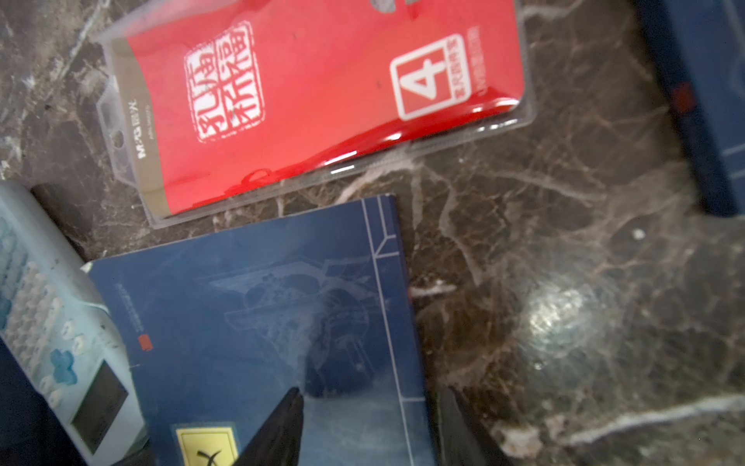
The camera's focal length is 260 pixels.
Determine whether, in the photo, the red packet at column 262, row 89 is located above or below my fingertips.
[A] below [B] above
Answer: B
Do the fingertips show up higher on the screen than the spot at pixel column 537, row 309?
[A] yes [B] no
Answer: B
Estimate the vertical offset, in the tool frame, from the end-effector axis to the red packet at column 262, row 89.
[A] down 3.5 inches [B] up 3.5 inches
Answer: B
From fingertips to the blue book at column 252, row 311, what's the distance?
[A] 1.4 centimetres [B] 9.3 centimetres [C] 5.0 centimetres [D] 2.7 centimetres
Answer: C
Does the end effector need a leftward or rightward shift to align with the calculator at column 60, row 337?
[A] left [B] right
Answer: A
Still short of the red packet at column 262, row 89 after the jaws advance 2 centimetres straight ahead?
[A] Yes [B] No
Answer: A
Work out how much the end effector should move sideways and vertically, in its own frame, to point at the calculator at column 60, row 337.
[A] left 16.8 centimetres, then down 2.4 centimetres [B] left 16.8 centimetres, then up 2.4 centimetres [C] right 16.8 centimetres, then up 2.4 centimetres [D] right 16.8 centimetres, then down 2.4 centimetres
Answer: A
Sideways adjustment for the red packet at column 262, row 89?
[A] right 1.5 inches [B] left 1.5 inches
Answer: B
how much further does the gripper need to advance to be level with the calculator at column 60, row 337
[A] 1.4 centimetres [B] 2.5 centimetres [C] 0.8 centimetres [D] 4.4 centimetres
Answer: D
